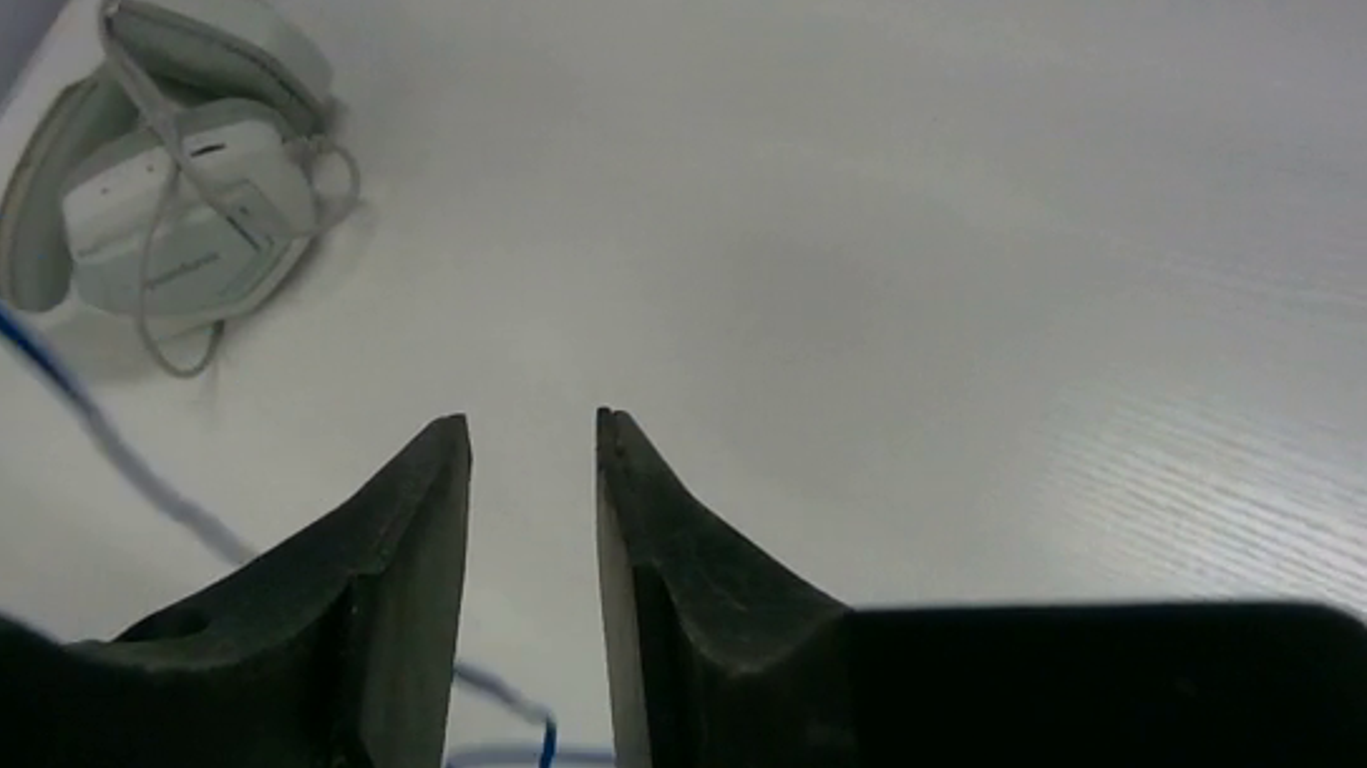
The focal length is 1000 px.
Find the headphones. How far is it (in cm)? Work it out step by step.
Location: (104, 235)
Edge pixels: (95, 321), (288, 22)
Span in pixels = sqrt((288 - 95)**2 + (321 - 22)**2) = 356 px
Actual span ~ 15.7 cm
Distance = focal length * actual span / span in pixels = 1000 * 15.7 / 356 = 44.1 cm
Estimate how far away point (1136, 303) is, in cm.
32.1
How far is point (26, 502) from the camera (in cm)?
49.0
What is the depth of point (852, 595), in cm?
32.3
